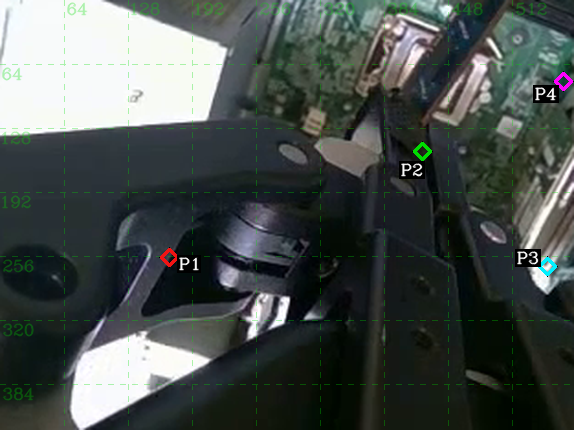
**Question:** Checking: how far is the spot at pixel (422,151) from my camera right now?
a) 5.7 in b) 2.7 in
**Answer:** a

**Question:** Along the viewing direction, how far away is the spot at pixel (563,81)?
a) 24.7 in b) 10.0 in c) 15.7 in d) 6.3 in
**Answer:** c

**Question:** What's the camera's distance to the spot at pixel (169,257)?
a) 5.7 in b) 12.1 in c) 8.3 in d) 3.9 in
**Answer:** d

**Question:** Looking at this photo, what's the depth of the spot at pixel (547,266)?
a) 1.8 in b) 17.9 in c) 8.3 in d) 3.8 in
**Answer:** b

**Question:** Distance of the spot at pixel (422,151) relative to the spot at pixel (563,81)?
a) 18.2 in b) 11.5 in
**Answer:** b

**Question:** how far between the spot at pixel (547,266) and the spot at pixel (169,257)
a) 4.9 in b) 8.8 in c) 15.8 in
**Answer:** c

